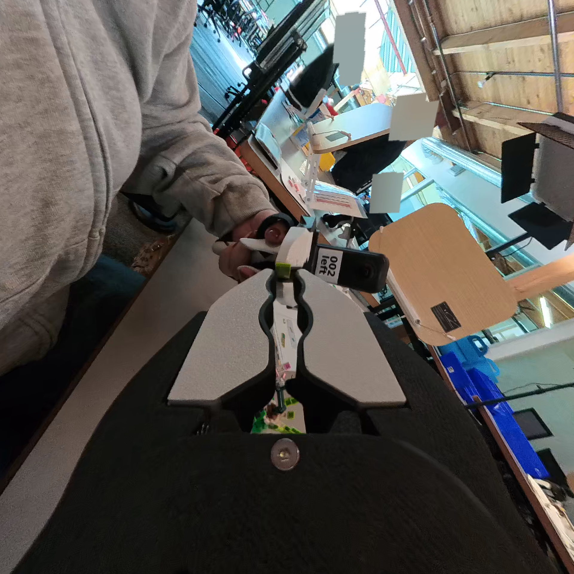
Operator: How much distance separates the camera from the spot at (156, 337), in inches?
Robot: 9.3in or so.
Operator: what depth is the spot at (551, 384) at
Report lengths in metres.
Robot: About 2.880m from the camera.
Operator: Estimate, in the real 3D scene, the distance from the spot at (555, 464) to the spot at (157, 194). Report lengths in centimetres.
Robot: Straight line: 332.7cm.
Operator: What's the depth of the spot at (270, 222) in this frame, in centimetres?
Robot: That's 20.5cm.
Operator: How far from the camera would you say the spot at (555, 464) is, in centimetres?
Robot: It's 199.4cm away.
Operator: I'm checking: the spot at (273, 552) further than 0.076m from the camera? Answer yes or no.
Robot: No
